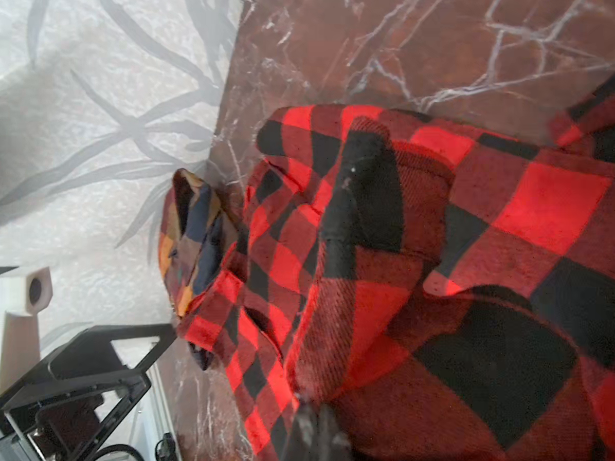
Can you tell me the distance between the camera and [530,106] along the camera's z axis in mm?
196

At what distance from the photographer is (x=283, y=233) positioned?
1.094ft

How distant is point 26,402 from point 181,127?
1.754 ft

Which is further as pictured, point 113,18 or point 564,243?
point 113,18

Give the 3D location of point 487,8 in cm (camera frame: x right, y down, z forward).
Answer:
(11.8, -13.6, 22.2)

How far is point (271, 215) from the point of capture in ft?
1.248

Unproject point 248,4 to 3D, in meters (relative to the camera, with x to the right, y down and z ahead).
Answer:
(-0.096, -0.346, 0.557)

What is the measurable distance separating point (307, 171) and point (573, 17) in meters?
0.236

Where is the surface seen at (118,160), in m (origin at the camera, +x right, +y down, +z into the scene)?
(-0.347, -0.121, 0.641)

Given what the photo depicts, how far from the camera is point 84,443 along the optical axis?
24.5 centimetres

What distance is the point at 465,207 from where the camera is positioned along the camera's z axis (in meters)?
0.205

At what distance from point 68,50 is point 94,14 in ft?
0.222

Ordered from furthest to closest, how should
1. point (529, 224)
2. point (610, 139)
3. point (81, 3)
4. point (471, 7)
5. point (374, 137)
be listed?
point (81, 3) > point (471, 7) > point (529, 224) > point (610, 139) > point (374, 137)

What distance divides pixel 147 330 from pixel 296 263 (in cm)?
15.0

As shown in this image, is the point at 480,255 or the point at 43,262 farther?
the point at 43,262

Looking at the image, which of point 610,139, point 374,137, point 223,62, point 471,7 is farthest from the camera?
point 223,62

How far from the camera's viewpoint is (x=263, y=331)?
15.80 inches

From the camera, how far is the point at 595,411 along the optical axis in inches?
6.15

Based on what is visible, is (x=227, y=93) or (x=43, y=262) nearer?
(x=227, y=93)

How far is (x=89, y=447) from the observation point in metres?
0.243

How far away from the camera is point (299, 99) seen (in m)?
0.402

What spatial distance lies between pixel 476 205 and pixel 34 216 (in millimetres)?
700

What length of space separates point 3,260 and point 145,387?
21.44 inches
